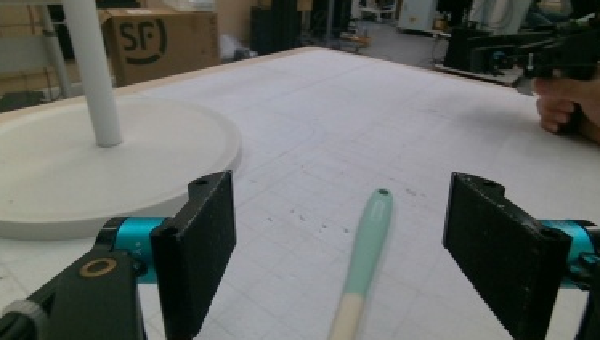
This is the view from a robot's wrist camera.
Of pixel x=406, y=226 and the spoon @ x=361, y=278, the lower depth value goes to the spoon @ x=361, y=278.
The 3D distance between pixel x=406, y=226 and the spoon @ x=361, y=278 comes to 6 centimetres.
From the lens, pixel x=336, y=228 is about 23 centimetres away.
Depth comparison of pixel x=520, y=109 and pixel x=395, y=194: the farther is pixel x=520, y=109.
